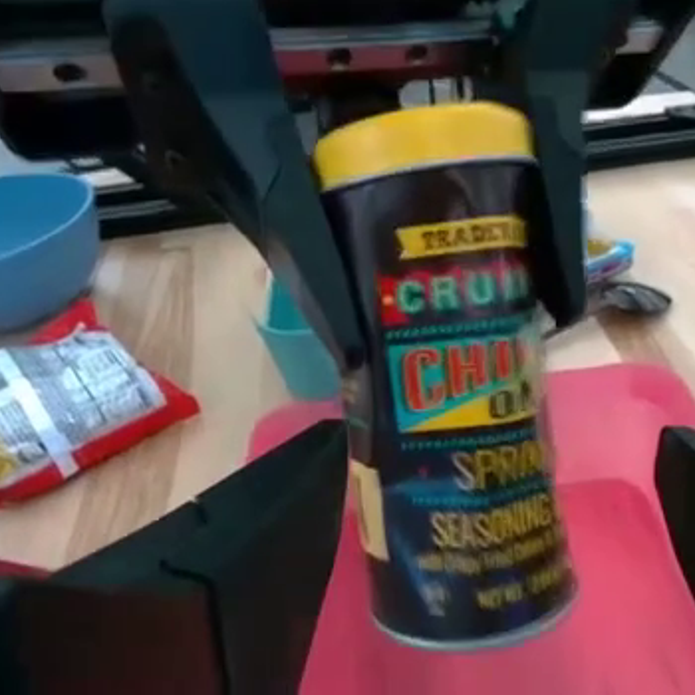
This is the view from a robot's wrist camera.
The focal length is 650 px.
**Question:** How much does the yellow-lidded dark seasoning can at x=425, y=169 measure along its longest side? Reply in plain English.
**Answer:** In real life, the yellow-lidded dark seasoning can at x=425, y=169 is about 10.4 cm long.

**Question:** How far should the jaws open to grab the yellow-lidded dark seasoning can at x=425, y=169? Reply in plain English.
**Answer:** The true width of the yellow-lidded dark seasoning can at x=425, y=169 is 4.1 cm.

